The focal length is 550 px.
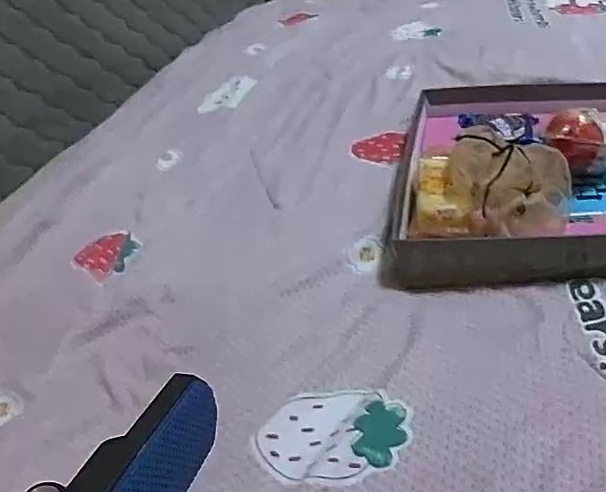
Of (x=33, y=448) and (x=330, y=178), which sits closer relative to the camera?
(x=33, y=448)

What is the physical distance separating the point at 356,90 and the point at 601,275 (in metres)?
0.362

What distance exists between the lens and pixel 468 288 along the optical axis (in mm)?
335

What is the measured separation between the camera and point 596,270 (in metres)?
0.306

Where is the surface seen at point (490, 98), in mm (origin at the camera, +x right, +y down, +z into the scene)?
(174, -141, 486)

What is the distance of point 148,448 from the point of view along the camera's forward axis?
0.303ft

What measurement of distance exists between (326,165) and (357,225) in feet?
0.308

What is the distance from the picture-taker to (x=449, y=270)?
0.335m

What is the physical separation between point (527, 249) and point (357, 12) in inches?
25.35

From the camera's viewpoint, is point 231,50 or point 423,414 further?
point 231,50

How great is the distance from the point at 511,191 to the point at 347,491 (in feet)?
0.686

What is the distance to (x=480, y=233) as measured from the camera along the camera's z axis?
0.349 metres

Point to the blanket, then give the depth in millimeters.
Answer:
(103, 323), 366 millimeters

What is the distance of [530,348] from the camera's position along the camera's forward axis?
278mm

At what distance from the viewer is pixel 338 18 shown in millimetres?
823

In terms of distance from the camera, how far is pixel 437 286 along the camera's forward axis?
0.340 metres

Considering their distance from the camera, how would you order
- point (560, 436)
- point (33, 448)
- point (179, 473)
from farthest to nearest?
1. point (33, 448)
2. point (560, 436)
3. point (179, 473)

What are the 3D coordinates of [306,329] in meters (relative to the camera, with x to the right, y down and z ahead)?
(0.001, 0.049, 0.325)
